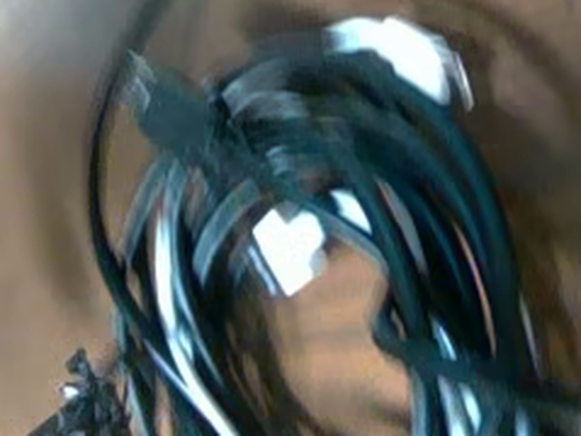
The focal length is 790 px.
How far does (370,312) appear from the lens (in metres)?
0.175

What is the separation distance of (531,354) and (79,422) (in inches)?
3.25

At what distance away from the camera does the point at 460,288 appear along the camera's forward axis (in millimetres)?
143

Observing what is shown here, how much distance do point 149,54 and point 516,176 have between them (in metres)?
0.147

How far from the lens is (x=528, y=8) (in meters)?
0.143

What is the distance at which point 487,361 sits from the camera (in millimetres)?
138

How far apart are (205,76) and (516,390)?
134mm

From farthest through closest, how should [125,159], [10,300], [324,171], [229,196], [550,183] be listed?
[10,300]
[125,159]
[229,196]
[324,171]
[550,183]

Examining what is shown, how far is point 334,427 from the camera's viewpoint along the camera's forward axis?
18.3cm

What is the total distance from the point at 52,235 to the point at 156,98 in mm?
142

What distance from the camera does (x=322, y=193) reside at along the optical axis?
0.559ft

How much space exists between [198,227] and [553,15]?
0.098 meters

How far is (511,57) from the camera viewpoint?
14.6 cm

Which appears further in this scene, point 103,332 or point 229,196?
point 103,332

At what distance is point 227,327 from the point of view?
208 mm

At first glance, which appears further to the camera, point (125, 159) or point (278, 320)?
point (125, 159)

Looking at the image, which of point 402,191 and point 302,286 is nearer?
point 402,191

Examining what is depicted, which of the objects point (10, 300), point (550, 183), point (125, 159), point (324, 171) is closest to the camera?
point (550, 183)

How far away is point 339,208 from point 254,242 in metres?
0.037

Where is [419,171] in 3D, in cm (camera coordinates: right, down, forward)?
(2.5, -0.9, 15.0)

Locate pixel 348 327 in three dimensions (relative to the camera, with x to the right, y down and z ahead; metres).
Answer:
(0.014, 0.024, 0.180)

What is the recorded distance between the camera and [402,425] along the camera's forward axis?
0.167 m

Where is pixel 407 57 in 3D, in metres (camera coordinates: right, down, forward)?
(0.024, -0.033, 0.160)
